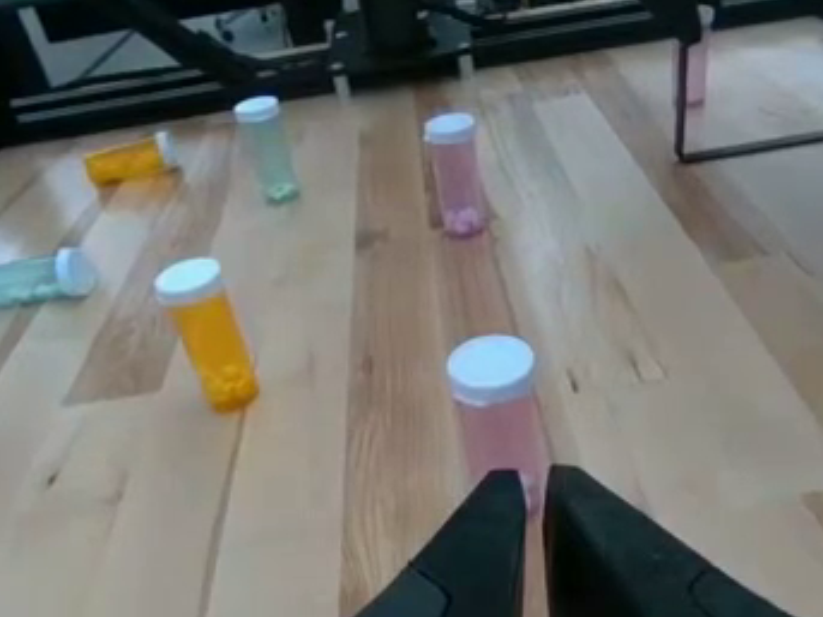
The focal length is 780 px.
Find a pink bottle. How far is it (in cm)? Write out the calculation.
Pixel: (490, 366)
Endpoints: (462, 431), (538, 420)
Apparent span = √((538 − 462)² + (431 − 420)²) = 77 px
Actual span ≈ 2.4 cm
Depth = focal length × actual span ÷ apparent span = 780 × 2.4 ÷ 77 = 24.3 cm
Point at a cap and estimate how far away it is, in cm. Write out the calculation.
Pixel: (188, 282)
Endpoints: (154, 286), (218, 277)
Apparent span = √((218 − 154)² + (286 − 277)²) = 65 px
Actual span ≈ 2.5 cm
Depth = focal length × actual span ÷ apparent span = 780 × 2.5 ÷ 65 = 30.0 cm
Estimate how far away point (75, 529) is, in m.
0.29
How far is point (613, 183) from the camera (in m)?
0.46
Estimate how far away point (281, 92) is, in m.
0.67
